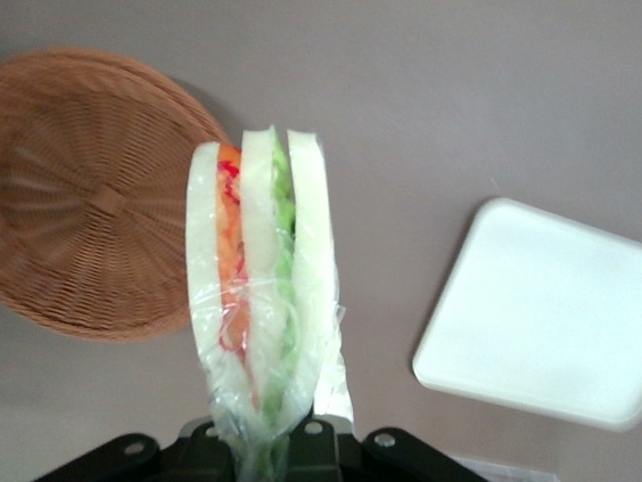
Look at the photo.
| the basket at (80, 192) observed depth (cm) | 47 |
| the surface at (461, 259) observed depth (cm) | 54 |
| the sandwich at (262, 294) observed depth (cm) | 12 |
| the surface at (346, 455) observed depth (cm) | 11 |
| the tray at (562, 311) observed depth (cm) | 58 |
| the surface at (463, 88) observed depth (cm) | 48 |
